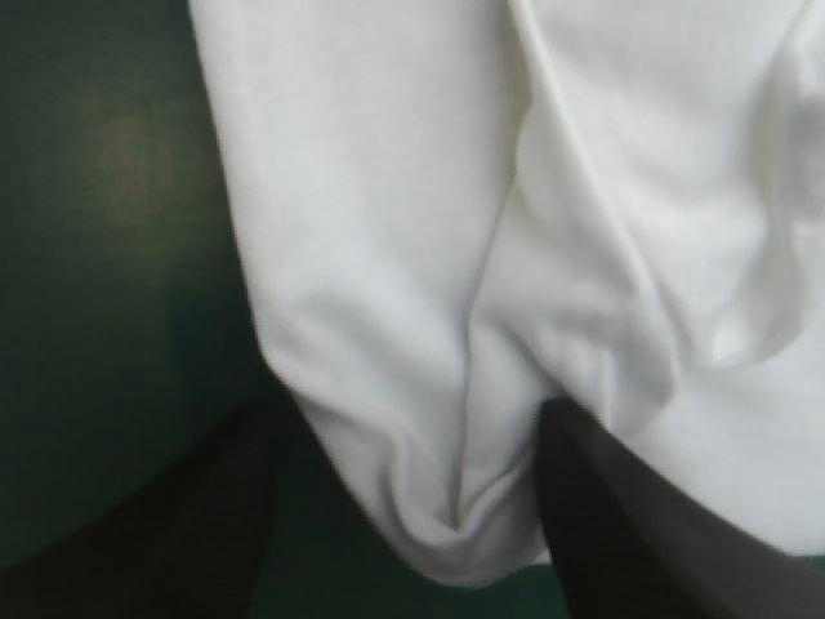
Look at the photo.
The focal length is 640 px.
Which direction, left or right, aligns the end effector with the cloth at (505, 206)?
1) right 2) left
1
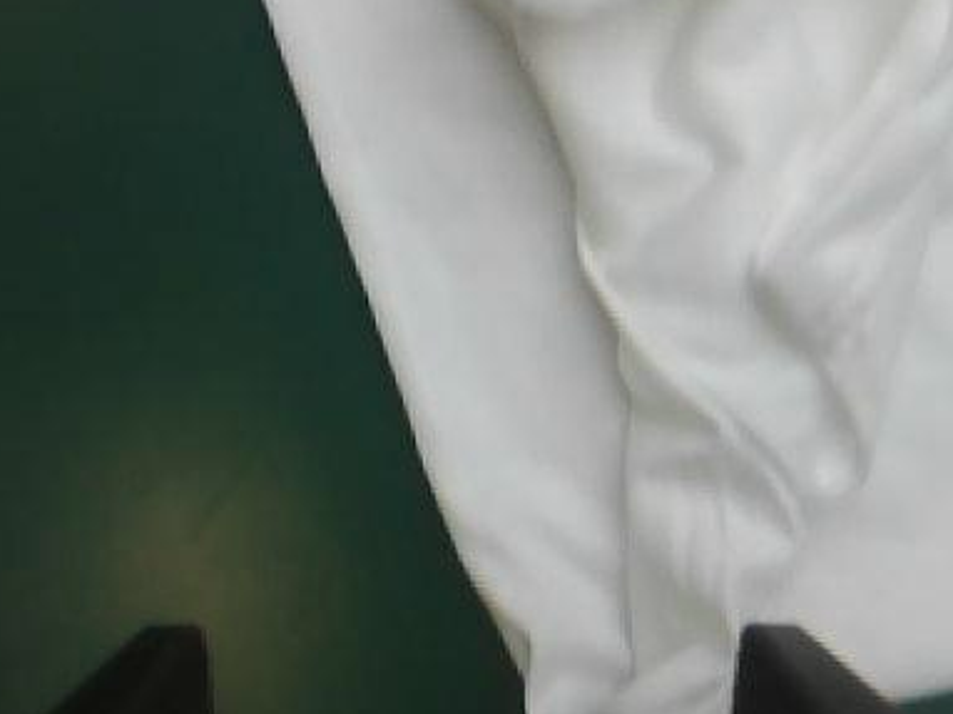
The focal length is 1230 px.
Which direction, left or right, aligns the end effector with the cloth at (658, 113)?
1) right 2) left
1
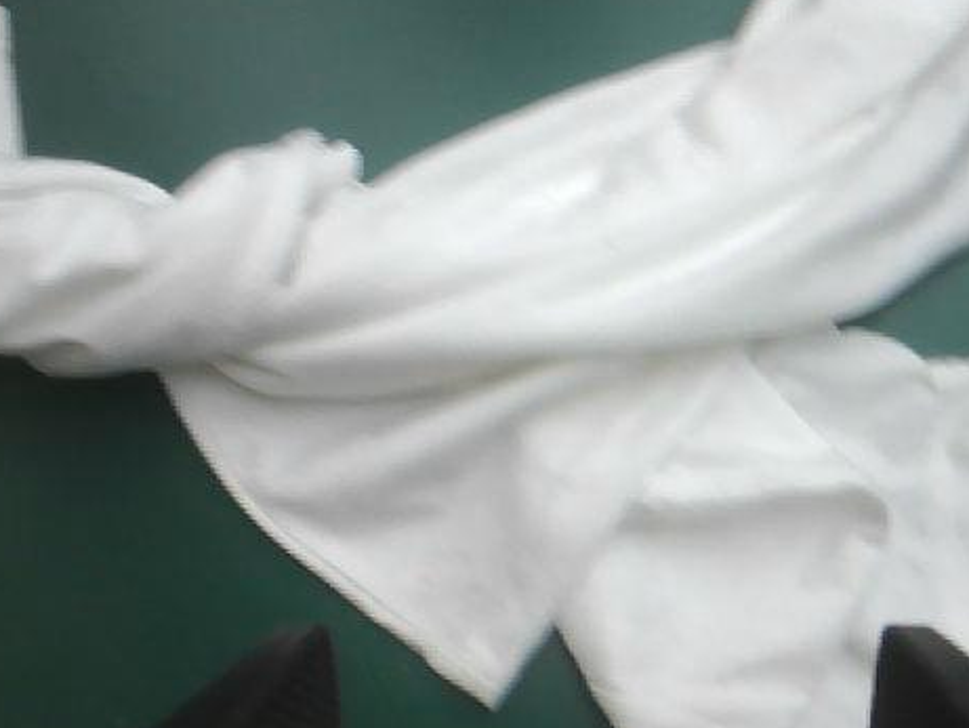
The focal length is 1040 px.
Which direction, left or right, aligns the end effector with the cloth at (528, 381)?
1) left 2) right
1
